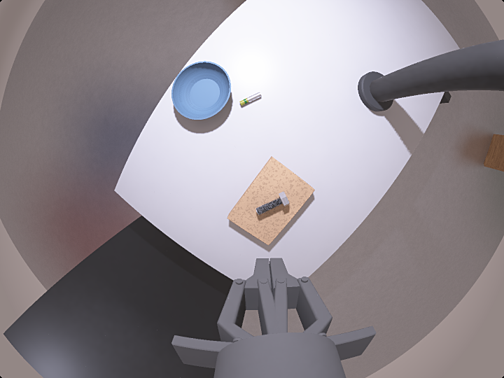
Verify: TCP axis passes within 2 in of the bolt.
A: No B: Yes
B
Vertical misalignment, gripper frame, to the bowl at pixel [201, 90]: how much and which way?
A: down by 8.0 in B: up by 8.0 in
B
what correction lines the end effector up with the battery? horizontal and vertical
A: left by 0.8 in; up by 7.0 in B: left by 0.8 in; down by 7.0 in
A
Report the distance the box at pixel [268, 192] lies ahead of the fingertips along the gripper's heading.
A: 19.3 in B: 9.3 in C: 27.8 in D: 13.4 in
B
Which way, and how far, should the hand shift sideways to be centered on pixel [286, 214]?
A: left by 2.1 in B: right by 2.1 in
B
What vertical correction in the tool frame aligns the tool tip with pixel [299, 276]?
A: up by 9.1 in B: down by 9.1 in
B
Tell me how to nudge the arm so it's aiming right at pixel [362, 111].
A: right by 8.7 in; down by 6.8 in B: right by 8.7 in; up by 6.8 in C: left by 8.7 in; up by 6.8 in D: left by 8.7 in; down by 6.8 in
B
